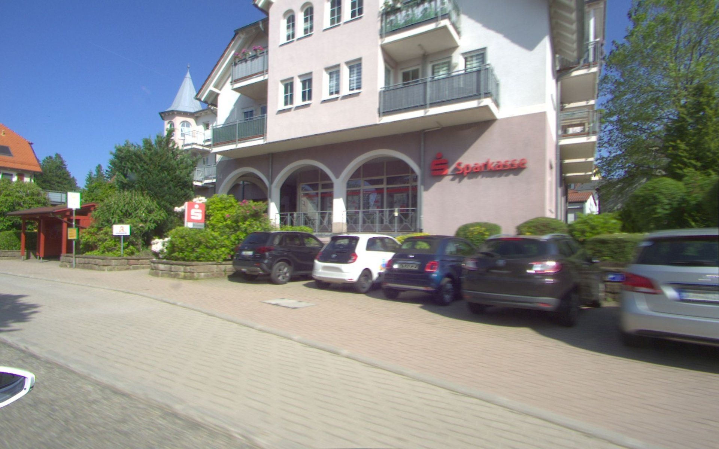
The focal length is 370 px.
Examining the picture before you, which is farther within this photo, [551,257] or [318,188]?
[318,188]

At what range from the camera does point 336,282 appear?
967 cm

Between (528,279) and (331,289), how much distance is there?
5922mm

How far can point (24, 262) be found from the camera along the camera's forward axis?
1789 cm

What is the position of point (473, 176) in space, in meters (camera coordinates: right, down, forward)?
(4.08, -1.90, 13.18)

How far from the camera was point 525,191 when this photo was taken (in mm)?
12302

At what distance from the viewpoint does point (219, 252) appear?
12418 mm

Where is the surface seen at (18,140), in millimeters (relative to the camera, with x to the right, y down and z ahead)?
(-33452, -8570, 35965)

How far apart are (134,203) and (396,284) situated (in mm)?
14907

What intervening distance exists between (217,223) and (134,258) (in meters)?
4.57

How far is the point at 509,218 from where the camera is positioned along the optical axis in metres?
12.5

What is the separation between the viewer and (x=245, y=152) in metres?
18.2

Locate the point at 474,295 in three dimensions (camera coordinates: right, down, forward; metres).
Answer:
(1.89, 1.01, 6.08)

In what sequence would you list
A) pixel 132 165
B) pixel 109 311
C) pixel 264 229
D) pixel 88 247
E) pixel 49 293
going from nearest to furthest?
pixel 109 311
pixel 49 293
pixel 264 229
pixel 88 247
pixel 132 165

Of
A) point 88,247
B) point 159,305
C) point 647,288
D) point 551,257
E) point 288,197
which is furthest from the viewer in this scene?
point 288,197

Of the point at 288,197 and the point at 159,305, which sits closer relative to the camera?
the point at 159,305

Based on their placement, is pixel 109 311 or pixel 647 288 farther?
pixel 109 311

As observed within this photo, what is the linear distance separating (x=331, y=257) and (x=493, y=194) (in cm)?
650

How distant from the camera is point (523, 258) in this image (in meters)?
5.73

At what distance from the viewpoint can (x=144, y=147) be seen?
20.2 m

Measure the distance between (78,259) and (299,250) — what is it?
1122 cm

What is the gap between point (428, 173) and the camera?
46.2ft

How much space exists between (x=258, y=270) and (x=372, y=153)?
7182mm
